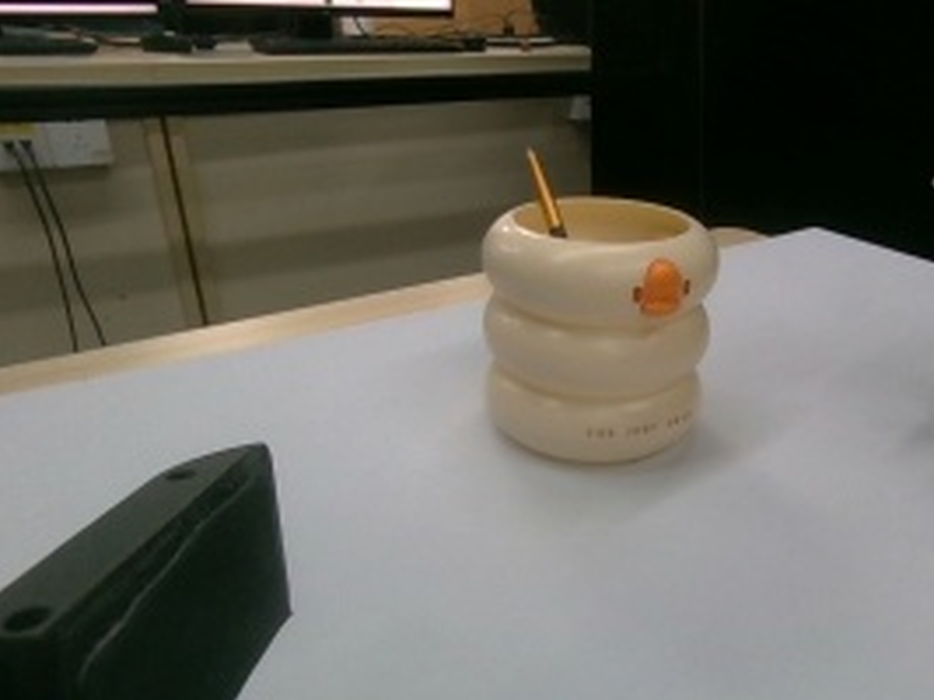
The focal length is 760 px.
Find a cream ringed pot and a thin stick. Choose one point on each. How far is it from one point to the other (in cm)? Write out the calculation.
Cream ringed pot: at (599, 330), depth ≈ 30.4 cm
Thin stick: at (543, 190), depth ≈ 34.8 cm
Difference across the image ≈ 7.3 cm
Depth difference = 34.8 - 30.4 = 4.4 cm
Distance = sqrt(difference across the image^2 + depth difference^2) = sqrt(7.3^2 + 4.4^2) = 8.5 cm
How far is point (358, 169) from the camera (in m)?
1.586
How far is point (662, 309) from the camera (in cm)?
29.5
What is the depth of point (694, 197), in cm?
160.3
